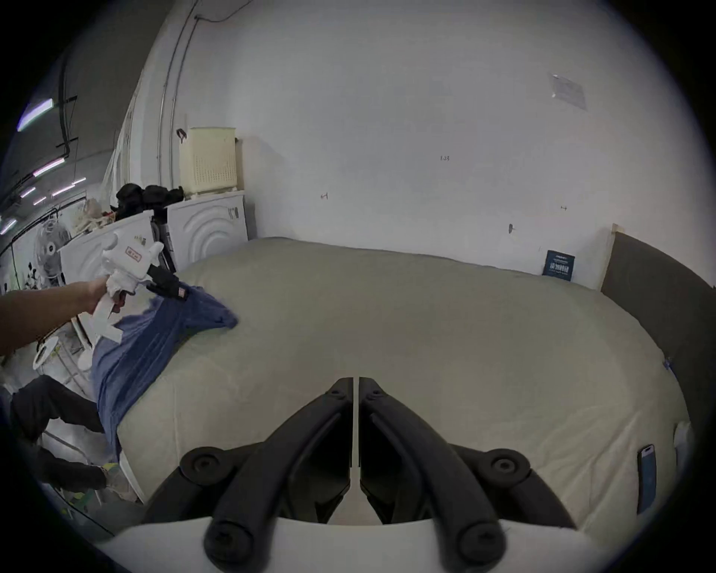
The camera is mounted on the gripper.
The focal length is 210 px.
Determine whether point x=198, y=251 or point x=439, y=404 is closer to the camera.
Point x=439, y=404
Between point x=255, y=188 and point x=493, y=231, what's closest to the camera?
Point x=493, y=231
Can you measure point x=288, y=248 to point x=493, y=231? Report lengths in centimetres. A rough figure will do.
103 cm
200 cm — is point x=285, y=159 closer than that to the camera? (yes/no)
Yes
